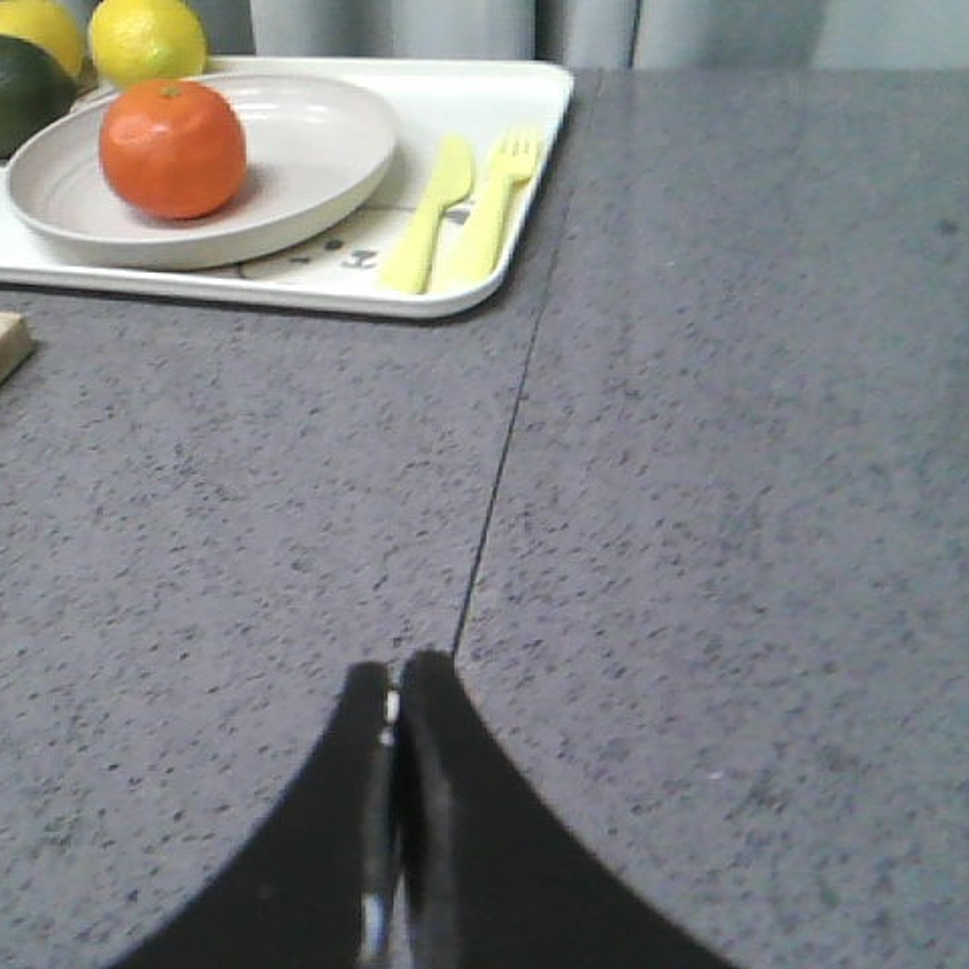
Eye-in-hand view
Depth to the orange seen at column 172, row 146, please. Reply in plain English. The orange seen at column 172, row 146 appears at a camera distance of 46.2 cm.
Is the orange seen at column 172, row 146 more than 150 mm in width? no
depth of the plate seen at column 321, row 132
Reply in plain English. Along the camera's viewing axis, the plate seen at column 321, row 132 is 57.9 cm out.
